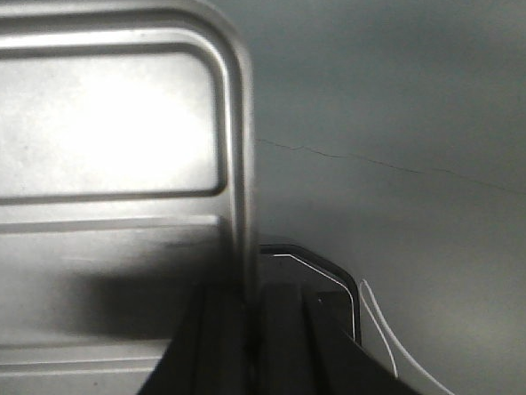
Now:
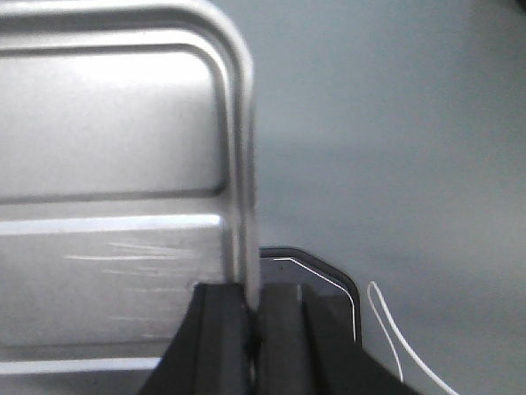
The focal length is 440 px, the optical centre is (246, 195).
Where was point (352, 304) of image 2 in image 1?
[351, 300]
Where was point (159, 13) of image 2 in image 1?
moved
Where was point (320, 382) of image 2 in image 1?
on the gripper
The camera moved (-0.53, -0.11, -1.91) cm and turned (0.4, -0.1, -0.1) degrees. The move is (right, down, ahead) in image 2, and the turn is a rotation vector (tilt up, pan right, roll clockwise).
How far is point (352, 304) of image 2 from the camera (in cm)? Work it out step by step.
Same point in image 1: (351, 300)
Lens distortion: small
Without the rotation = (351, 300) rotated by (-0.4, 0.1, 0.1) degrees = (352, 303)
Parallax in y = 303 - 304 = -1 px, too small to triangulate
Depth by eye ~ 80.6 cm
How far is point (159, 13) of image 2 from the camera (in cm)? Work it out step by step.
Same point in image 1: it moved, so can't triangulate
Depth by eye ~ 11.0 cm
